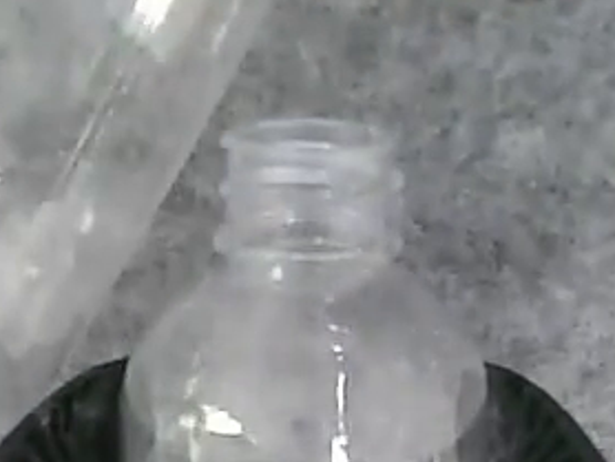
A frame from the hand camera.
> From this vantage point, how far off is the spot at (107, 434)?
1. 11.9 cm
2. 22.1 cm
1
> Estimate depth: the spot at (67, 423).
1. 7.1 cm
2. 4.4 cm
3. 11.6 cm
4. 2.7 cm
3
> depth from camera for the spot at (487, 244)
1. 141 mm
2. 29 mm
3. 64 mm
1
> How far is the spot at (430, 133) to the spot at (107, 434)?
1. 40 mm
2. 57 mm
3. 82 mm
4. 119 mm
2
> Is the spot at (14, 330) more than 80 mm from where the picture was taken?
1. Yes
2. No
1
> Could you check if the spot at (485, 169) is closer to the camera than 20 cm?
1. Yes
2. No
1
